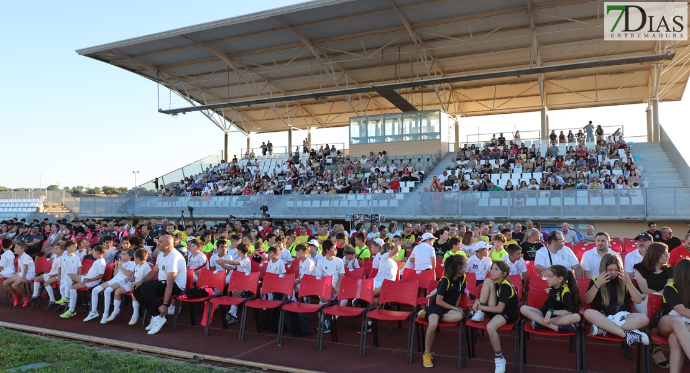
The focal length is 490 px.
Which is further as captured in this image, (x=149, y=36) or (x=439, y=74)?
(x=439, y=74)

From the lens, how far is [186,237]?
515 inches

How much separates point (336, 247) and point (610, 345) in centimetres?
511

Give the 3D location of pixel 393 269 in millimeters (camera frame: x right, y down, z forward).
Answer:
(774, 1333, 7926)

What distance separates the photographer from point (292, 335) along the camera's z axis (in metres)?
7.23

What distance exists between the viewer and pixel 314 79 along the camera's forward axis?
98.3ft

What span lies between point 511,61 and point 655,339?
23.4m

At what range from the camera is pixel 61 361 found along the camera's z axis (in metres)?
5.96

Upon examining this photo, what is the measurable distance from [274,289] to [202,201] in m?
15.8

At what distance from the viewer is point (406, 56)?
2597 centimetres

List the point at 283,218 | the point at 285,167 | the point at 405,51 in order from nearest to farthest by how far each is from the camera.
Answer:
the point at 283,218 → the point at 405,51 → the point at 285,167

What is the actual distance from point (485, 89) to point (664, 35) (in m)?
12.1

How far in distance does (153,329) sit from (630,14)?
2106 cm

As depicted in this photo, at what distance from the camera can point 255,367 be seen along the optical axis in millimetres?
5758

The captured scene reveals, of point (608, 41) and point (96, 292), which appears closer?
point (96, 292)

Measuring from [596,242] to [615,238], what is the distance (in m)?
5.77

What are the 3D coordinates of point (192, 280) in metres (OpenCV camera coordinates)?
(-2.53, 1.55, 8.18)

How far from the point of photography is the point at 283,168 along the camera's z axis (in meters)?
30.1

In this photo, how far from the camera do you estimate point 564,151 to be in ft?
80.7

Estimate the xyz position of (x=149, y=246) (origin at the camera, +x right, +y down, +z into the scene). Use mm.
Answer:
(-4661, 1430, 11766)

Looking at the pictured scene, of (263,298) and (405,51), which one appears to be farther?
(405,51)

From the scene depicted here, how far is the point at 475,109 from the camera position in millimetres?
34406

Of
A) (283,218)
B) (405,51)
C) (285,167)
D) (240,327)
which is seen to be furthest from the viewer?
(285,167)
